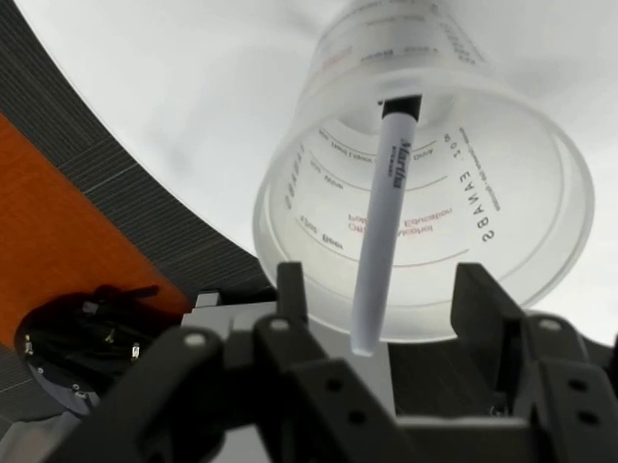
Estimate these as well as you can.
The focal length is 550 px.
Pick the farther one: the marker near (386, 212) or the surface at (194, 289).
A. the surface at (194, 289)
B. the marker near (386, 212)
A
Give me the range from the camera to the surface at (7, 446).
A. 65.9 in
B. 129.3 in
A
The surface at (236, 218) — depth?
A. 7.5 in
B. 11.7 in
B
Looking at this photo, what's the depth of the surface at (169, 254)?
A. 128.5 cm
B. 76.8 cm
A
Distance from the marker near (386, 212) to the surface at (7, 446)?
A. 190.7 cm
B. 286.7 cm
A
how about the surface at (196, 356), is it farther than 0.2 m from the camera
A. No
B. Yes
A
